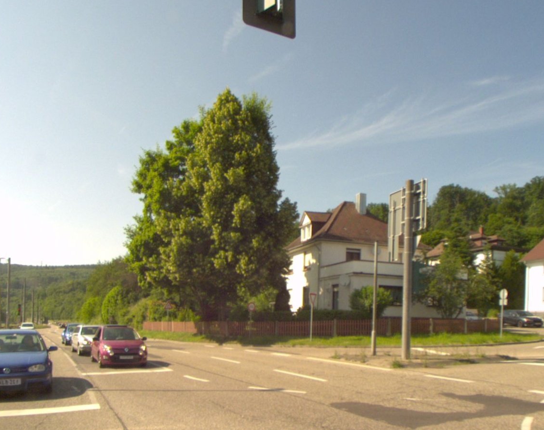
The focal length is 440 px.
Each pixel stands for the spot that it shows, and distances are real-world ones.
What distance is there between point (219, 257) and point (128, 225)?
8.88 metres

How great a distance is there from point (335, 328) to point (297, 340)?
2486mm

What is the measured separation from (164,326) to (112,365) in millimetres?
27985

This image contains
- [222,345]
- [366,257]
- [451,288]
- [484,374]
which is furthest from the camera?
[366,257]

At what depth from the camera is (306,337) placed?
84.8 ft

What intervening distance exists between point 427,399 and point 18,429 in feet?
25.7

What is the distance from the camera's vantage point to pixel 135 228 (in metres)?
32.3

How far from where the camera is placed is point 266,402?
27.6 ft

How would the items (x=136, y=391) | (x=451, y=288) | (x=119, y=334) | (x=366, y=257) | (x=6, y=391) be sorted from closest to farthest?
(x=6, y=391)
(x=136, y=391)
(x=119, y=334)
(x=451, y=288)
(x=366, y=257)

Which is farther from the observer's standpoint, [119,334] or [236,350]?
[236,350]

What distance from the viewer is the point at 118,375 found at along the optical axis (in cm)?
1281

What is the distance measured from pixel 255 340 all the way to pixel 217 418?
63.6 feet

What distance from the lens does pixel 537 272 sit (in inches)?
1911

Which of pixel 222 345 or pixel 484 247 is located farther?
pixel 484 247

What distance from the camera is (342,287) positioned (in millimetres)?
32168

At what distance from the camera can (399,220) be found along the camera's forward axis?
16.7m

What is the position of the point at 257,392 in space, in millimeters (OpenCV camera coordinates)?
(-346, 4086, 9595)

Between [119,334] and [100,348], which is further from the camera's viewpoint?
[119,334]

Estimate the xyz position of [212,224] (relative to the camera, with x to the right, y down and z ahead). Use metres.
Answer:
(-3.89, 0.67, 28.22)

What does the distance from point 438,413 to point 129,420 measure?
18.0 feet

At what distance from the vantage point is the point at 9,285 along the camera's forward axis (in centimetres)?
5791

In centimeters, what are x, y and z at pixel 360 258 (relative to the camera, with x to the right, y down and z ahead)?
(731, 367, 3724)

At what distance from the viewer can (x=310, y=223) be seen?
40021 mm
